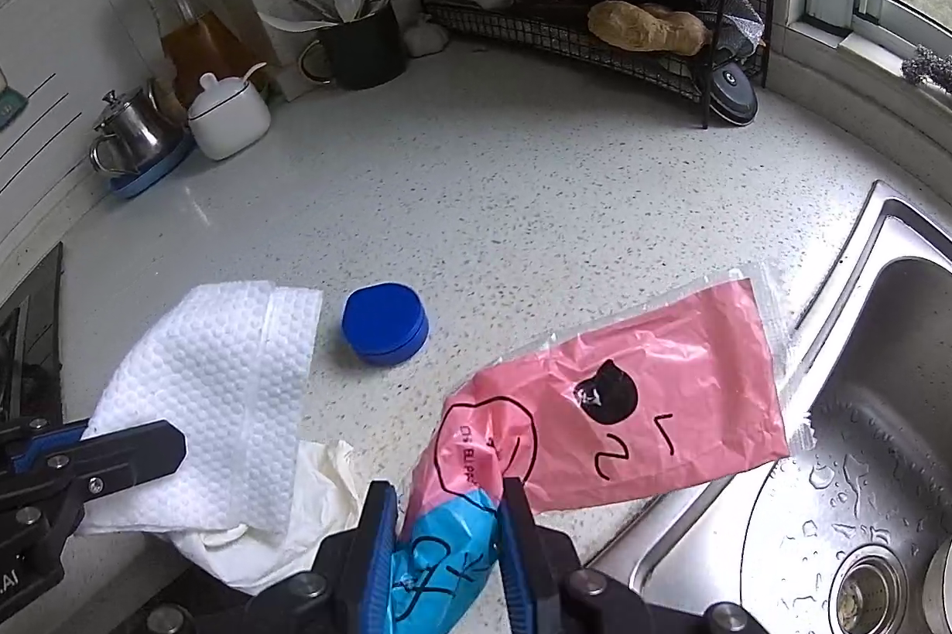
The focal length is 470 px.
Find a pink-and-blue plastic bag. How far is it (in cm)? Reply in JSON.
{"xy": [635, 402], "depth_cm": 9.6}
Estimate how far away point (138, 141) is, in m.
0.410
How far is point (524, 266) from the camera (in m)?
0.255
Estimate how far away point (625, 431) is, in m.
0.096
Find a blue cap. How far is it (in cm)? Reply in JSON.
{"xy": [385, 322], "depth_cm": 23.3}
